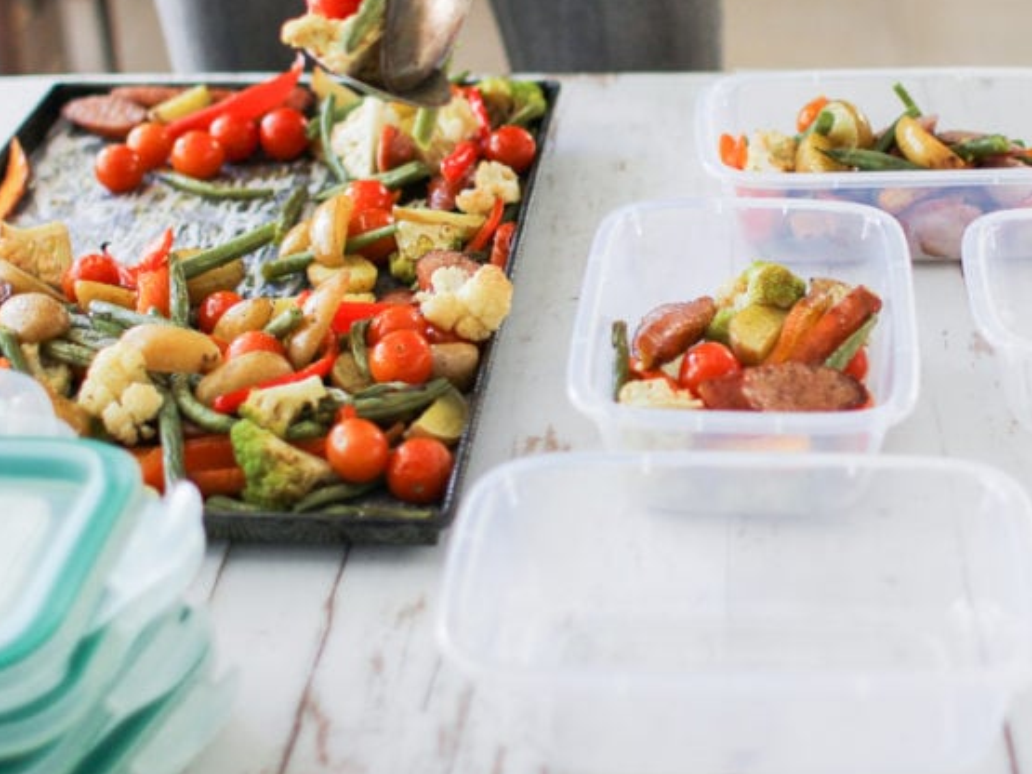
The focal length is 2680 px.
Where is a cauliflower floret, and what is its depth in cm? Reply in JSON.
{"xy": [121, 393], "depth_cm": 96.6}
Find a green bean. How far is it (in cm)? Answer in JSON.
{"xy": [214, 188], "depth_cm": 115.3}
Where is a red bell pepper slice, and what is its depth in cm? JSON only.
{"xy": [244, 101], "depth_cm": 120.1}
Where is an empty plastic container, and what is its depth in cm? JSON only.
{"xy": [750, 611], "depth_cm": 89.1}
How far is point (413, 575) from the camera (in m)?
0.922
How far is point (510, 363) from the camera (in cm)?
102.7
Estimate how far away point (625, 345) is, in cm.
98.9
